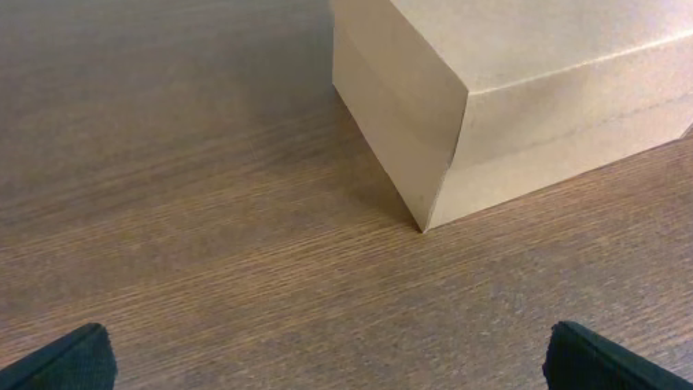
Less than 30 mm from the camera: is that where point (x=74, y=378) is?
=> no
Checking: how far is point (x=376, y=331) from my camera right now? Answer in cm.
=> 21 cm
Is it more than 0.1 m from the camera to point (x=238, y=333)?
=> yes
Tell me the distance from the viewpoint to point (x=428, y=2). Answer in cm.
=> 19 cm
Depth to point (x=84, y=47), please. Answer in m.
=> 0.33 m
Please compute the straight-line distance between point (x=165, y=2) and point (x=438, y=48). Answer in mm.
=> 295 mm
